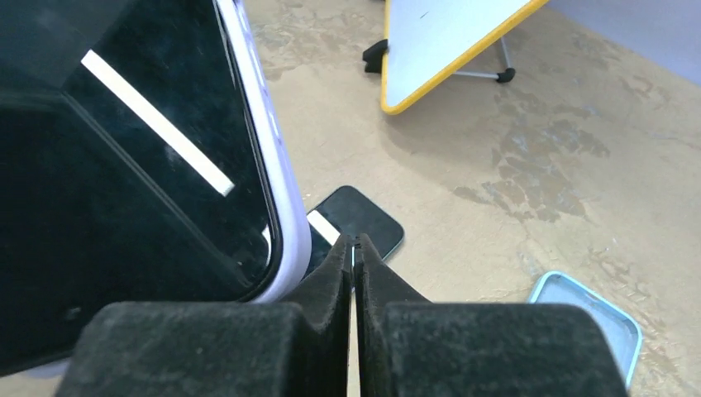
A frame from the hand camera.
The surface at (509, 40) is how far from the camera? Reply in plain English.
From where the picture was taken, the surface at (509, 40) is about 43.9 centimetres away.
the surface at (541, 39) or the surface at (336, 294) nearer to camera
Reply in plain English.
Comparing the surface at (541, 39) and the surface at (336, 294), the smaller distance from the camera belongs to the surface at (336, 294).
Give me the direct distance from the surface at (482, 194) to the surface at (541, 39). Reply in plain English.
The distance of the surface at (482, 194) from the surface at (541, 39) is about 26.4 centimetres.
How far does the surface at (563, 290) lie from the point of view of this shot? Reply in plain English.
The z-distance from the camera to the surface at (563, 290) is 26.9 centimetres.
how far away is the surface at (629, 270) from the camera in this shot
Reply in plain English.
The estimated depth of the surface at (629, 270) from the camera is 28.4 centimetres.
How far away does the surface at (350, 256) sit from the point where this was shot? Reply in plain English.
The z-distance from the camera to the surface at (350, 256) is 11.7 centimetres.
